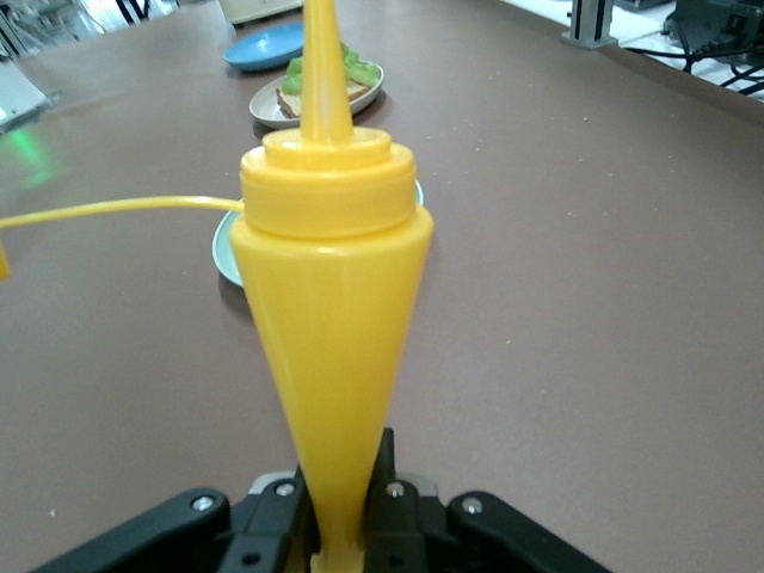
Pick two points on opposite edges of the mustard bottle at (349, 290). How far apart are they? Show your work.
True span ≈ 3.3 cm
Edge pixels: (240, 273), (414, 300)
Span in pixels = √((414 - 240)² + (300 - 273)²) = 176 px
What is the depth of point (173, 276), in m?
0.446
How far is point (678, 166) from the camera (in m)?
0.419
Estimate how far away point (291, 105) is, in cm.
64.9
